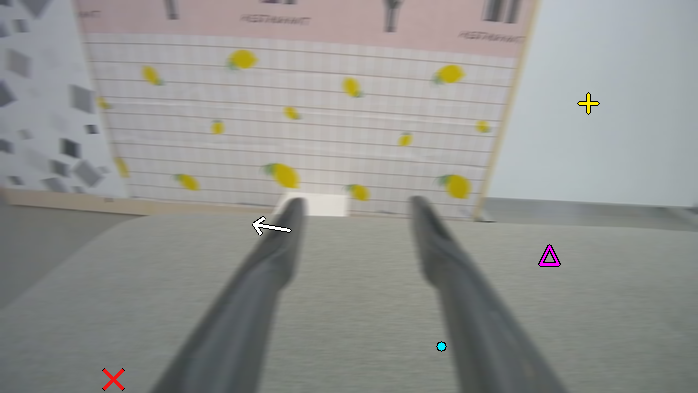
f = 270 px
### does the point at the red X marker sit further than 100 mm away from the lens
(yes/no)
yes

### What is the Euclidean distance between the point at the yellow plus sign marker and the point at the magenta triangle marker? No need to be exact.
approx. 999 mm

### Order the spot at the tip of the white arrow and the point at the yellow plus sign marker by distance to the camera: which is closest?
the spot at the tip of the white arrow

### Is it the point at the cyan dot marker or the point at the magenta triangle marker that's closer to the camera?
the point at the cyan dot marker

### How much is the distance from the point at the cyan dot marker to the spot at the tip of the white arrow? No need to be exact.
approx. 277 mm

